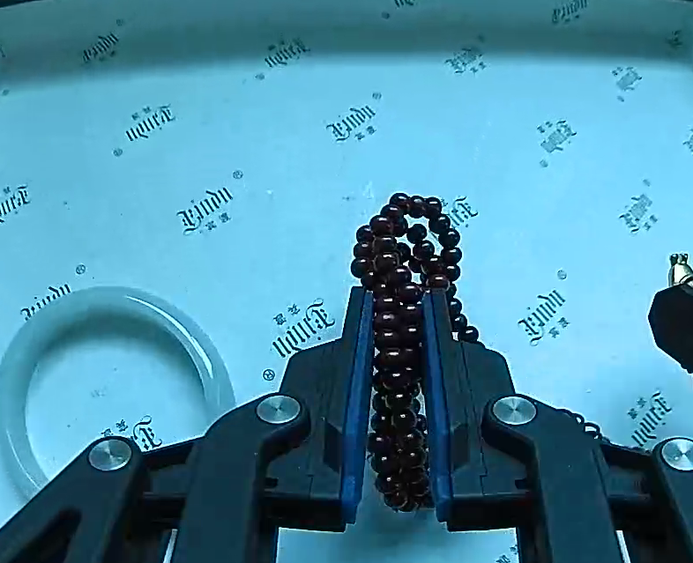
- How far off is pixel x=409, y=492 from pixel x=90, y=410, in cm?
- approximately 8.7 cm
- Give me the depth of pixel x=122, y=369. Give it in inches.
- approximately 5.6 in
